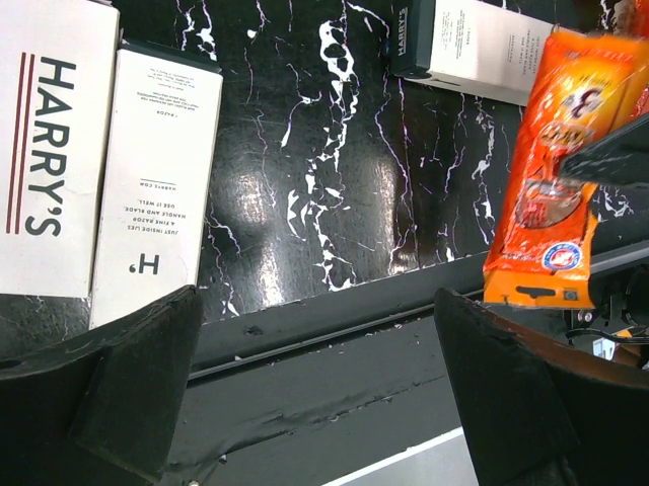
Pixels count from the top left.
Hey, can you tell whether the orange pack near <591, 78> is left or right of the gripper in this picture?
Right.

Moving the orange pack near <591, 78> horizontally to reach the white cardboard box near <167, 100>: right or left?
Left.

